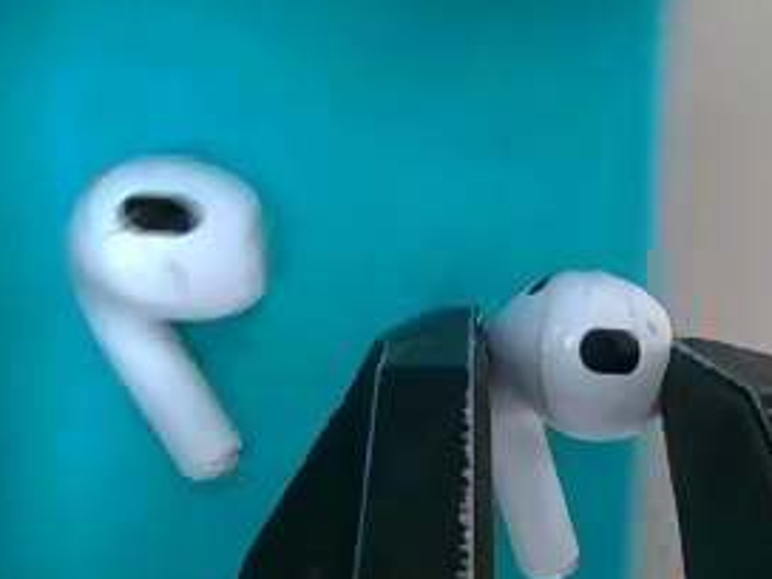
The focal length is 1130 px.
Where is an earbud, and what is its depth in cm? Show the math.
Position in the image: (166, 236)
Endpoints: (158, 157), (187, 479)
Apparent size = sqrt((187 - 158)**2 + (479 - 157)**2) = 323 px
Real size ~ 3.2 cm
Depth = focal length * real size / apparent size = 1130 * 3.2 / 323 = 11.2 cm
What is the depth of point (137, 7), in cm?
10.7
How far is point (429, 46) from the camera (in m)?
0.111
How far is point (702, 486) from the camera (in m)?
0.087
